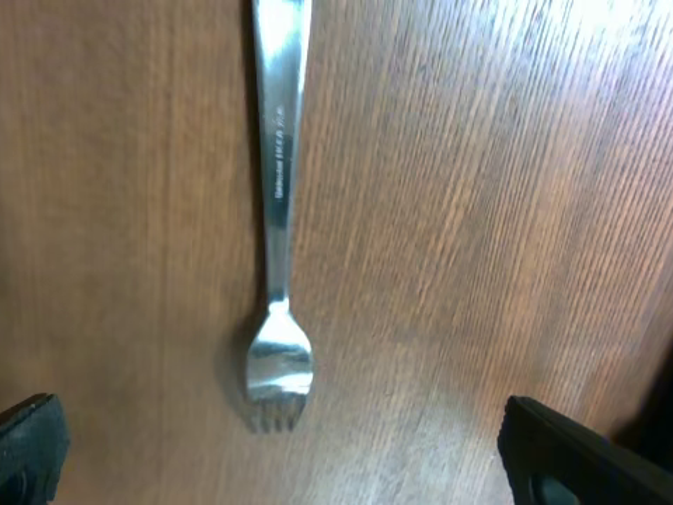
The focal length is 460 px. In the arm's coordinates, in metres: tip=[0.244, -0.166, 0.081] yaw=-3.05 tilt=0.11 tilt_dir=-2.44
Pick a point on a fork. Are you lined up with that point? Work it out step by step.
Fork: pixel (279, 352)
Spot straight below the gripper: (258, 259)
Gap right in the picture: about 0.007 m
Gap up in the picture: about -0.040 m
Picture right, in the arm's axes = (cos(yaw), sin(yaw)) = (cos(-3.05), sin(-3.05)) = (-0.996, -0.091)
Picture up, in the arm's axes = (-sin(yaw), cos(yaw)) = (0.091, -0.996)
Move = gap right * picture right + gap up * picture up = 0.007 * (-0.996, -0.091) + (-0.040) * (0.091, -0.996) = (-0.011, 0.039) m
Goal = tip + move = (0.244, -0.166) + (-0.011, 0.039) = (0.233, -0.127) m
Distance to move = sqrt((-0.011)^2 + 0.039^2) = 0.041 m
Lined up (within 0.02 m)? 0.041 >= 0.02, so no
